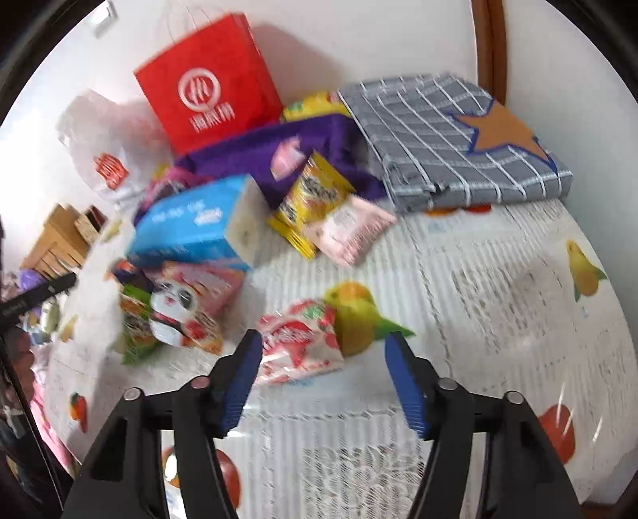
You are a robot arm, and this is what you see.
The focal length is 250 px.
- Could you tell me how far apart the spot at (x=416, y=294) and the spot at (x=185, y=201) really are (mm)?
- 237 millimetres
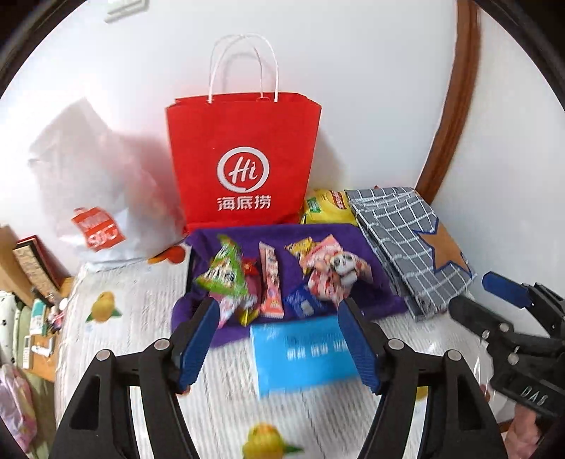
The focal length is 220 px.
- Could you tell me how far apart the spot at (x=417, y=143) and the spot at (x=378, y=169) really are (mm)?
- 157 millimetres
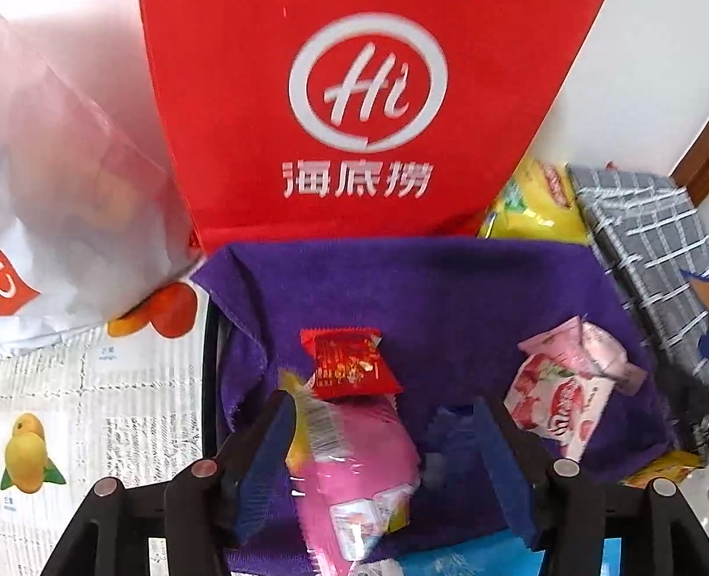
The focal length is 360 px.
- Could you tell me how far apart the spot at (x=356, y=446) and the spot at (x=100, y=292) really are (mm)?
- 198 millimetres
